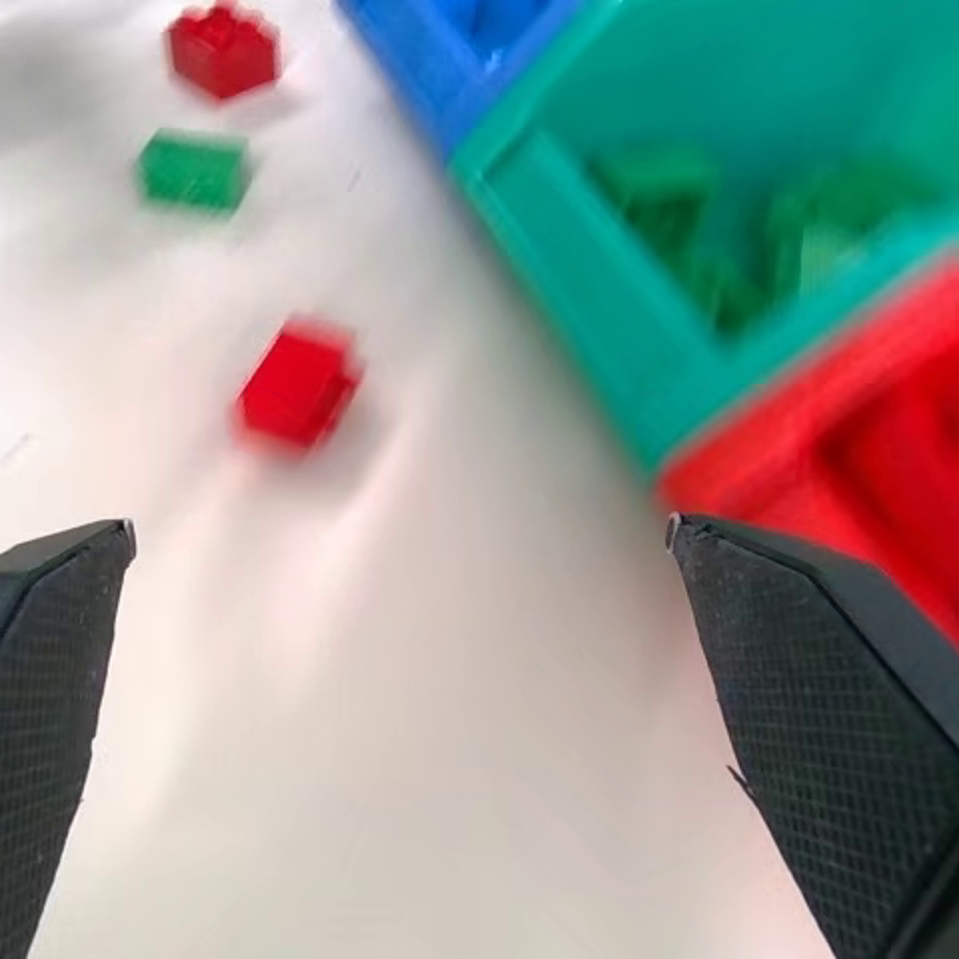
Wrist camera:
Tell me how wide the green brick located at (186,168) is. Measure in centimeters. 2.3
